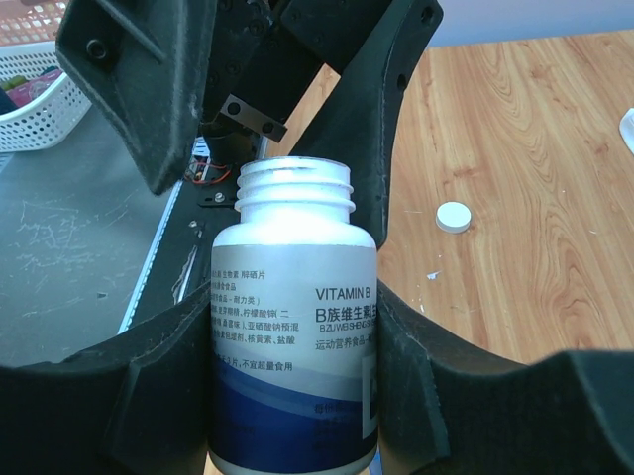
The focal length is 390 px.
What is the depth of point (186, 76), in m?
0.09
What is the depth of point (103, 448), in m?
0.06
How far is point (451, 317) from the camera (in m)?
0.40
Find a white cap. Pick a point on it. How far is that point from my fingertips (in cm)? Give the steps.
Where the fingertips would meet: pixel (297, 285), depth ≈ 14.9 cm
White cap: pixel (452, 217), depth ≈ 46.2 cm
Ahead = object depth − fingertip depth = 46.2 − 14.9 = 31.3 cm
Right of the fingertips ≈ 17.2 cm
Down from the fingertips ≈ -4.1 cm
Straight-line distance = √(ahead² + right² + down²) = √(31.3² + 17.2² + (-4.1)²) = 35.9 cm
